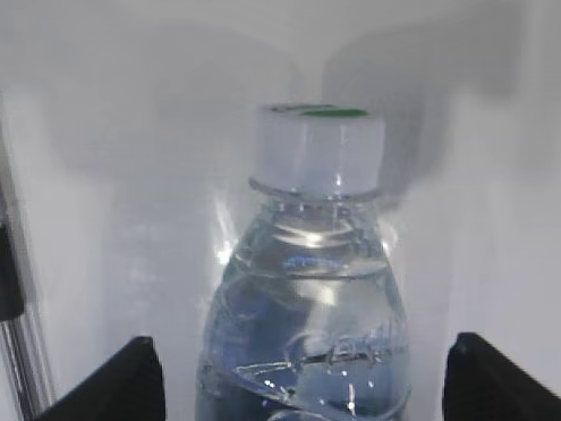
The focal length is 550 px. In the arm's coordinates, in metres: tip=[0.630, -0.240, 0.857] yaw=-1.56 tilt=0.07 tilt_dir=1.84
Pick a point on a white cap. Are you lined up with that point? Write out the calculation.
White cap: pixel (317, 149)
Spot straight below the gripper: (307, 262)
Offset right in the image ≈ 0.001 m
Offset up in the image ≈ 0.027 m
Image right, in the arm's axes = (cos(yaw), sin(yaw)) = (cos(-1.56), sin(-1.56)) = (0.011, -1.000)
Image up, in the arm's axes = (-sin(yaw), cos(yaw)) = (1.000, 0.011)
Move = offset right × image right + offset up × image up = 0.001 × (0.011, -1.000) + 0.027 × (1.000, 0.011) = (0.027, -0.001) m
New position = tip + move = (0.630, -0.240) + (0.027, -0.001) = (0.657, -0.241) m
Distance to move = √(0.027² + (-0.001)²) = 0.027 m
Lined up (within 0.02 m)? 0.027 ≥ 0.02, so no
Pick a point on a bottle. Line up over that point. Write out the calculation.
Bottle: pixel (305, 384)
Spot straight below the gripper: (307, 262)
Offset right in the image ≈ 0.000 m
Offset up in the image ≈ -0.014 m
Image right, in the arm's axes = (cos(yaw), sin(yaw)) = (cos(-1.56), sin(-1.56)) = (0.011, -1.000)
Image up, in the arm's axes = (-sin(yaw), cos(yaw)) = (1.000, 0.011)
Move = offset right × image right + offset up × image up = 0.000 × (0.011, -1.000) + (-0.014) × (1.000, 0.011) = (-0.014, 0.000) m
New position = tip + move = (0.630, -0.240) + (-0.014, 0.000) = (0.616, -0.240) m
Distance to move = √((-0.014)² + 0.000²) = 0.014 m
Lined up before moving (within 0.02 m)? 0.014 < 0.02, so yes
